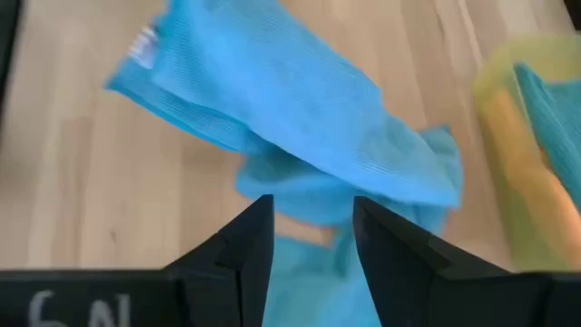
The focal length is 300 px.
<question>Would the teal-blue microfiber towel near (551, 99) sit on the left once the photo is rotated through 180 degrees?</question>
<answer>Yes.</answer>
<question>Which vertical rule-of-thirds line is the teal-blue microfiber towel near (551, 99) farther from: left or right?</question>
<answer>Left.</answer>
